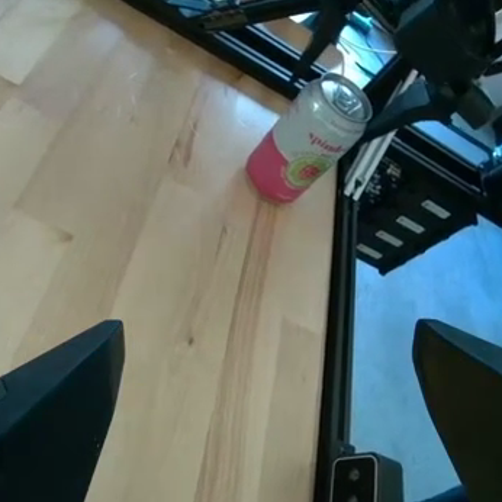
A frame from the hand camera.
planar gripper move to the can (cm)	7.5 to the right, then 2.3 up
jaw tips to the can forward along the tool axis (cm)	32.0
